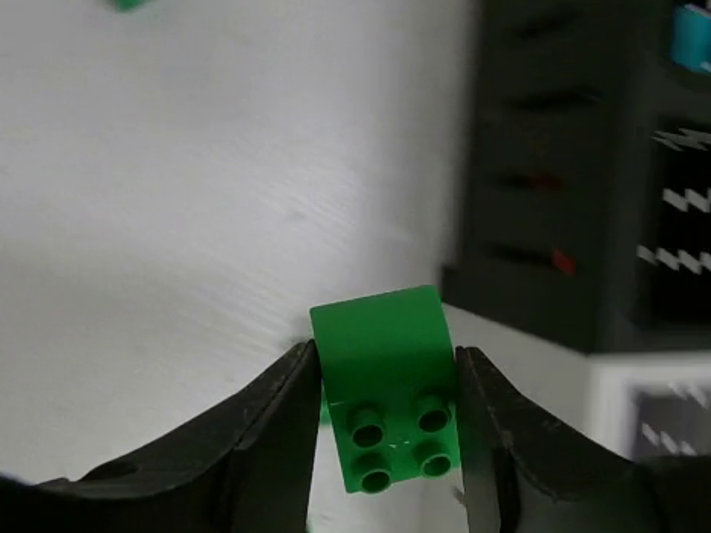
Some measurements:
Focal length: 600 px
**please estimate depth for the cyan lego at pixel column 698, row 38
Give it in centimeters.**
23.9 cm, roughly.

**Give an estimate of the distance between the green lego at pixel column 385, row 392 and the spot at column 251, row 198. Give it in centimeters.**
It's about 17.4 cm.

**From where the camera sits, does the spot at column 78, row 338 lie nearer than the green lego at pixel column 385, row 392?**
no

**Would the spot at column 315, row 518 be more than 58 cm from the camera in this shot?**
no

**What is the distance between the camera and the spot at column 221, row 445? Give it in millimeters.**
The depth is 86 mm.

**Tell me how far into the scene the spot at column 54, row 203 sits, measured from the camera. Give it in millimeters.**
It's about 266 mm away.

